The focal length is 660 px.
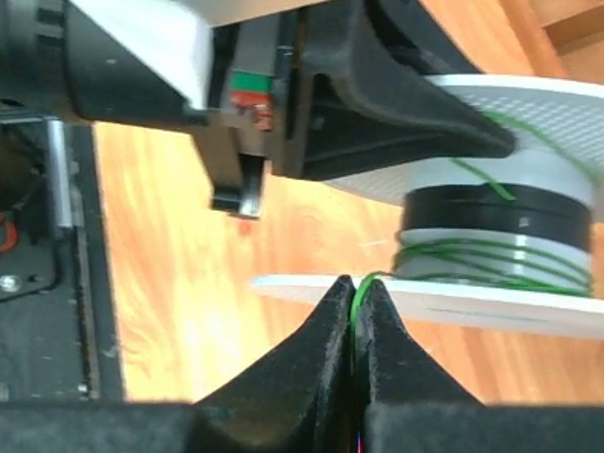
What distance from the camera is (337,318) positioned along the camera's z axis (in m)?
0.116

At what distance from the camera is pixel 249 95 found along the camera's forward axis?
13.7 centimetres

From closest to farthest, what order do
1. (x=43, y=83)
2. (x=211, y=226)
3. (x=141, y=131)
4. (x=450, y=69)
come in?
(x=43, y=83) < (x=450, y=69) < (x=211, y=226) < (x=141, y=131)

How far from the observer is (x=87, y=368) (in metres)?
0.538

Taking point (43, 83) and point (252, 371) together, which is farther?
point (43, 83)

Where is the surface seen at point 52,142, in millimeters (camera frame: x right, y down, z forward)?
(-213, -73, 596)

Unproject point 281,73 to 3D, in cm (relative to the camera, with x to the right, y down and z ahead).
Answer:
(-0.4, -3.1, 13.6)

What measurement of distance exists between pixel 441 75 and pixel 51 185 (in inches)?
18.26

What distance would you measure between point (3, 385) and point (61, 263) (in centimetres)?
10.2

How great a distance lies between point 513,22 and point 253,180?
38.9 centimetres

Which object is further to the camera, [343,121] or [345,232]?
[345,232]

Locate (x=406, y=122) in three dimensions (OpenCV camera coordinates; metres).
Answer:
(0.030, -0.029, 0.182)

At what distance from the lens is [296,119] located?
0.171m

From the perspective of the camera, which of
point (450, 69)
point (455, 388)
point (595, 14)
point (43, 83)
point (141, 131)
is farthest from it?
point (141, 131)

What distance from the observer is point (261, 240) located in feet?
1.737

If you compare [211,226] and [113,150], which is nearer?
[211,226]

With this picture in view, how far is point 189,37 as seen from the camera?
126mm

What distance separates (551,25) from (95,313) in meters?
0.421

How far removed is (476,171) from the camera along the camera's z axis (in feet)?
0.782

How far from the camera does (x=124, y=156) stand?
0.580m

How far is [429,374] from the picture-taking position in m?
0.089

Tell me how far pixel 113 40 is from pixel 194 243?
38.8cm

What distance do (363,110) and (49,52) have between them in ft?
0.250
